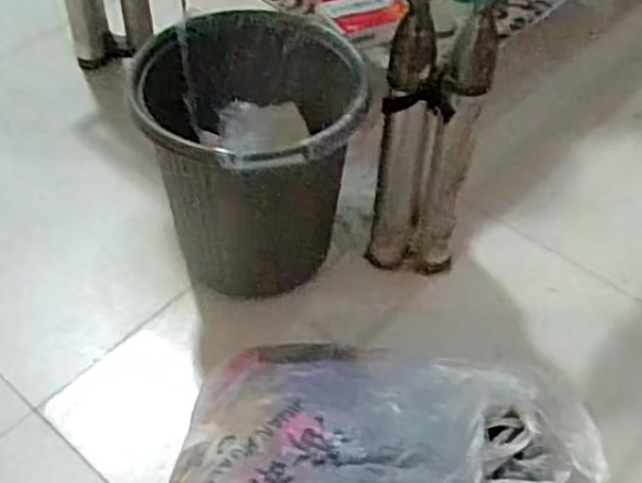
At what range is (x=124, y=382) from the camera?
32.87 inches

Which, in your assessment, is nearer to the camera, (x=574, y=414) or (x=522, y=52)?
(x=574, y=414)

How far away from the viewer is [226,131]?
0.87 metres

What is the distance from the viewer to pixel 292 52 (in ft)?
2.95

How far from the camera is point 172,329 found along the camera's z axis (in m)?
0.89

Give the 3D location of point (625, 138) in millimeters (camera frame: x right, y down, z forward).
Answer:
(447, -151, 1125)

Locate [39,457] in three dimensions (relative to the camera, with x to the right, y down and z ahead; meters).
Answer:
(-0.283, 0.218, 0.770)

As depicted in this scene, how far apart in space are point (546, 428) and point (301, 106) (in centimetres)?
45.0

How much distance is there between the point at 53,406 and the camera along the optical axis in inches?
31.25

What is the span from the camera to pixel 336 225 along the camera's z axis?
37.58 inches

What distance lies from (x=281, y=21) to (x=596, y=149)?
1.717 ft

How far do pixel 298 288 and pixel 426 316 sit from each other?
0.16m

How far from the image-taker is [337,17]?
3.433 feet

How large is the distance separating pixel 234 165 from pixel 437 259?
13.31 inches

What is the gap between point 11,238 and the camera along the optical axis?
0.94m

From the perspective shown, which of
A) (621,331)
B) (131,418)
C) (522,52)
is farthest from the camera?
(522,52)

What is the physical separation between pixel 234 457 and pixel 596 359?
1.533 feet

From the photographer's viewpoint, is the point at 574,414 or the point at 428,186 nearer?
the point at 574,414

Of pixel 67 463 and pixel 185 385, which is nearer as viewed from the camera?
pixel 67 463

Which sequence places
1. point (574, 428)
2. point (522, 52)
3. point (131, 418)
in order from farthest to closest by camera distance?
point (522, 52) > point (131, 418) > point (574, 428)

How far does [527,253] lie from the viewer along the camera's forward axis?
1.00 metres

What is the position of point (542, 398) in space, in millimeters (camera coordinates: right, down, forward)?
(209, 148, 728)

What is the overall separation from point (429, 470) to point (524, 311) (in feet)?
1.14
